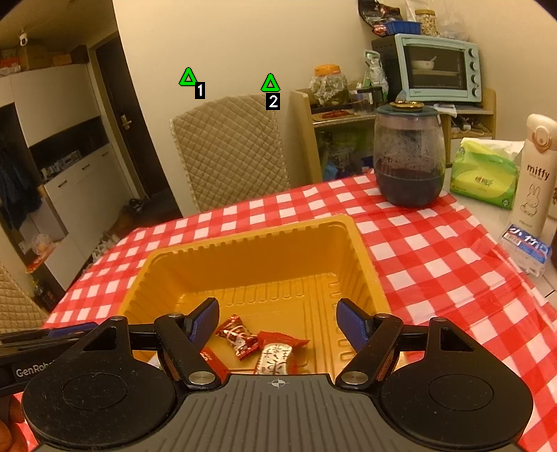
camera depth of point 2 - 104 cm
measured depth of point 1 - 100 cm
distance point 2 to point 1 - 39 cm
